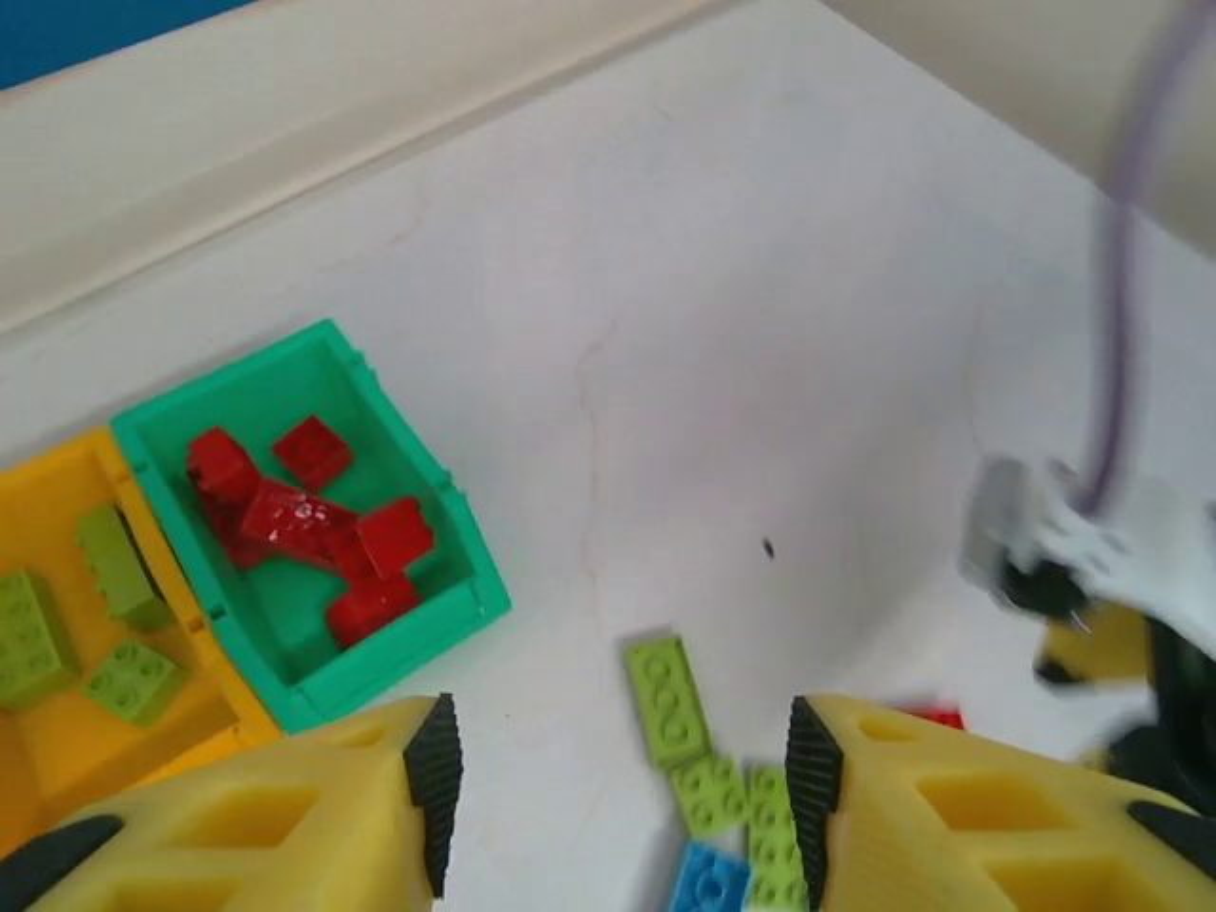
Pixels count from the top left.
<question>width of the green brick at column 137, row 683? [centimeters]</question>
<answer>I'd say 3.6 cm.</answer>
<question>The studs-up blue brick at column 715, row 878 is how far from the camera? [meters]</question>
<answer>Somewhere near 0.340 m.</answer>
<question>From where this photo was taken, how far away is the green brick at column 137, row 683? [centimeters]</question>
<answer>Looks like 36.0 cm.</answer>
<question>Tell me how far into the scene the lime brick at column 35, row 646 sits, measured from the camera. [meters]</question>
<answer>0.364 m from the camera.</answer>
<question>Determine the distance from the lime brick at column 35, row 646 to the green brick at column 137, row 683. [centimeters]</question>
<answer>It comes to 5.6 cm.</answer>
